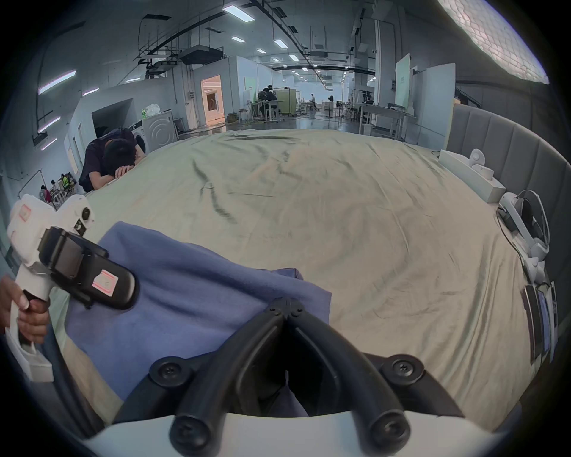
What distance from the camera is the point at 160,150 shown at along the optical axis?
81.7 cm

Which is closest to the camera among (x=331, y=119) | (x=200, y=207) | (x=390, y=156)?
(x=200, y=207)

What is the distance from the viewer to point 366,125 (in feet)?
9.419

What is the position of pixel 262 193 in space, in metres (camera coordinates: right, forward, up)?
(-0.038, 0.277, 0.058)

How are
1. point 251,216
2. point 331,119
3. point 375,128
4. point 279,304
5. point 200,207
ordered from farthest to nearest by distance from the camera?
point 331,119, point 375,128, point 200,207, point 251,216, point 279,304

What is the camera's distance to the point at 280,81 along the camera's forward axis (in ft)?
16.734

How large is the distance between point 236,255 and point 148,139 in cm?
276.7

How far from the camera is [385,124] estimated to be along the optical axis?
405.2cm

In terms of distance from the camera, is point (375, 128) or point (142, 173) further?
point (375, 128)

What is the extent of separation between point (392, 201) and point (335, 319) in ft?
0.755

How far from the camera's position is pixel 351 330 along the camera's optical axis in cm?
11.5

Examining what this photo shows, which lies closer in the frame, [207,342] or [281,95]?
[207,342]

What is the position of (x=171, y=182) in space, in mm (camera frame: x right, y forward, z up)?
(-281, 349, 114)

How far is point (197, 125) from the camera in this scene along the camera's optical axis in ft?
19.819

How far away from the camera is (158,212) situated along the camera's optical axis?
0.255 meters

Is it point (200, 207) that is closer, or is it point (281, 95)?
point (200, 207)

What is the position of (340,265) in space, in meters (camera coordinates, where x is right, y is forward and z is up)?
(0.057, 0.167, -0.038)

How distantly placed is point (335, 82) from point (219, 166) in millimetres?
7163

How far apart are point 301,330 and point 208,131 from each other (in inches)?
247.96

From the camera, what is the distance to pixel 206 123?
19.620ft

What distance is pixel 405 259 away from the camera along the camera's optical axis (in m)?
0.164

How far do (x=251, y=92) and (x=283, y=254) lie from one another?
310.33 inches

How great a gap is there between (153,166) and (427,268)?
823 mm
